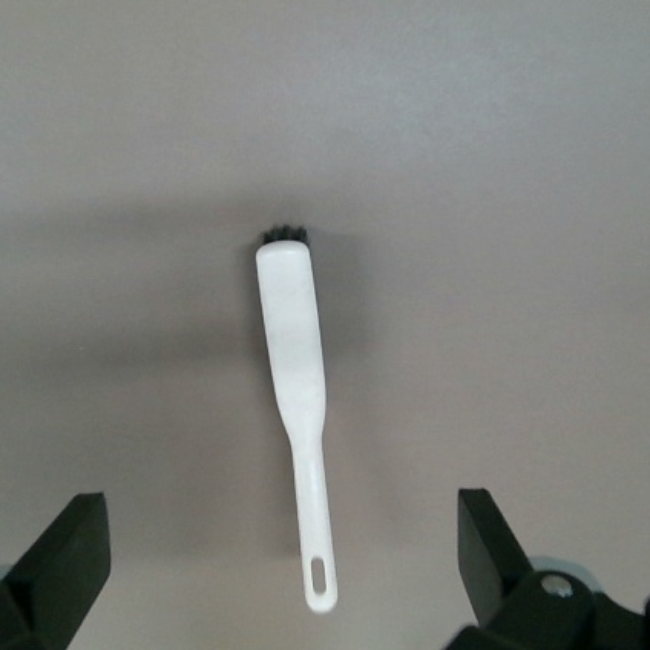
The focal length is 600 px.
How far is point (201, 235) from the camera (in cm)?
46.2
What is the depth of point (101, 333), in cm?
48.1
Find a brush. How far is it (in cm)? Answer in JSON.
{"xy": [285, 282], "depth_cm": 42.3}
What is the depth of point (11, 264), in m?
0.467
